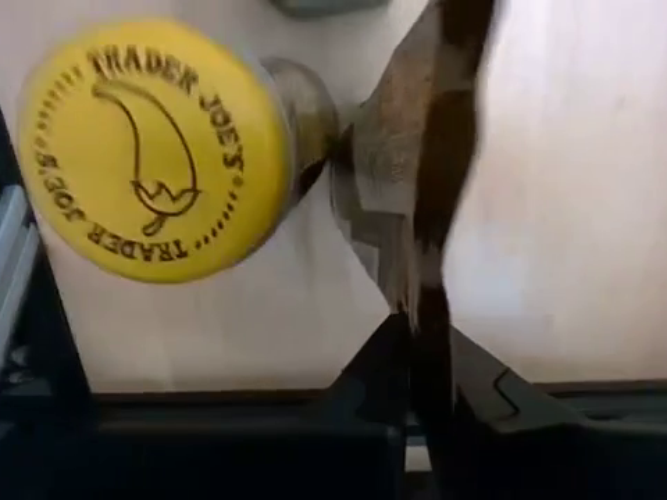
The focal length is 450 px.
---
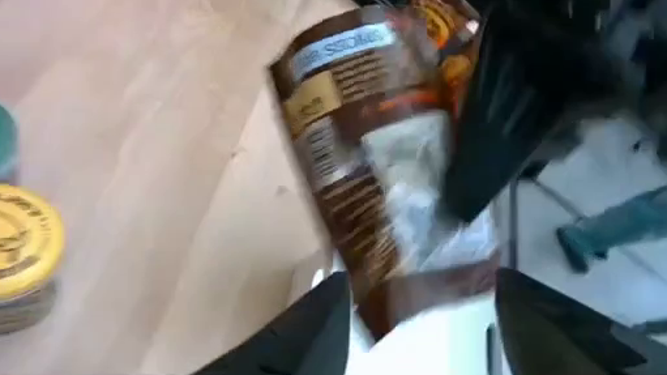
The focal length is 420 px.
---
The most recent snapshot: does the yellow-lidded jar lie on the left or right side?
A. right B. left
B
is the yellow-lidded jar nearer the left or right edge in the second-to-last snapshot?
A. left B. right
A
